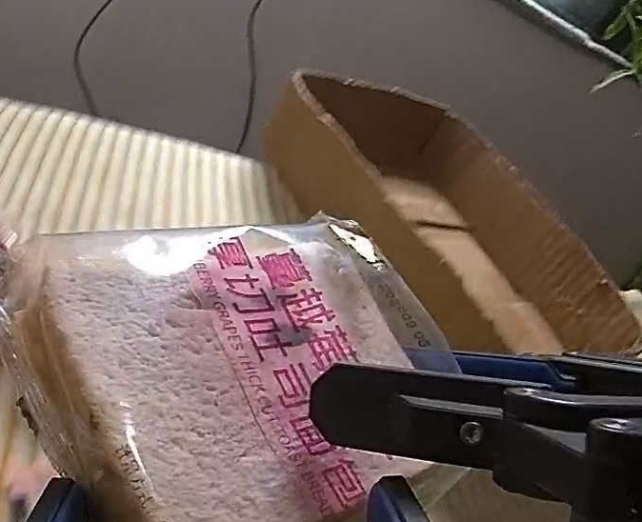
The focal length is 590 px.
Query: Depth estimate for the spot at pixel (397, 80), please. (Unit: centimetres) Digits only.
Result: 70.2
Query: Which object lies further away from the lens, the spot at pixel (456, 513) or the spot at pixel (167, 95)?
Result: spot at pixel (167, 95)
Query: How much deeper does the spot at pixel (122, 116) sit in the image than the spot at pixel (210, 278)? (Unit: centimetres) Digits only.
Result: 52.2
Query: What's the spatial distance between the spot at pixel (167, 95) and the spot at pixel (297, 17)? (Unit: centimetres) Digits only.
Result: 17.8
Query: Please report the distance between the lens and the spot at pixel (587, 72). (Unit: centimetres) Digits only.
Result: 72.5
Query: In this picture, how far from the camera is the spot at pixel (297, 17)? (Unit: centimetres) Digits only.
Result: 63.1
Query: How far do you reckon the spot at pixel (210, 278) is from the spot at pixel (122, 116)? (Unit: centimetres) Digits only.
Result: 59.0
